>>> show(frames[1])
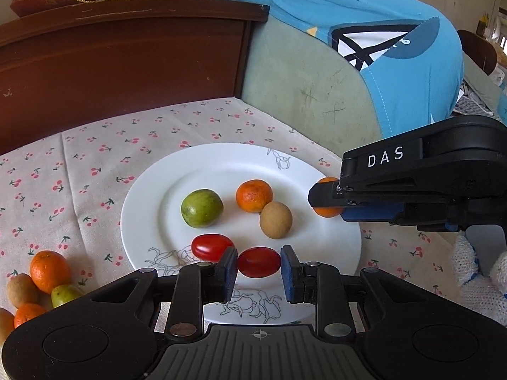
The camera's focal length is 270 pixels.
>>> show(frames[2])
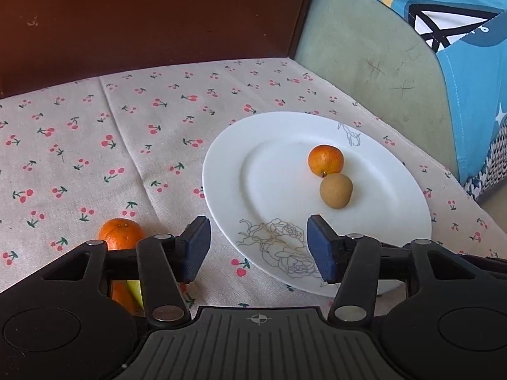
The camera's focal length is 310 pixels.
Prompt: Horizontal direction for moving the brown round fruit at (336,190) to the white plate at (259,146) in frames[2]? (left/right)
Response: Left.

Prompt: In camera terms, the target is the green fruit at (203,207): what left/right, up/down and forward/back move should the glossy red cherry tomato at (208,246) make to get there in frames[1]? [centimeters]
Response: 0.8 cm left; 2.6 cm up; 1.8 cm forward.

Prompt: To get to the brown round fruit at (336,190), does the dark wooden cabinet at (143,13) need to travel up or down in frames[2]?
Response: Down.

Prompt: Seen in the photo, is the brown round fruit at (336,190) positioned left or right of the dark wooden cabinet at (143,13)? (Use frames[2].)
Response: Right.

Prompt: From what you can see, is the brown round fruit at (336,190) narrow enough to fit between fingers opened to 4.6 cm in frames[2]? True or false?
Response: True.

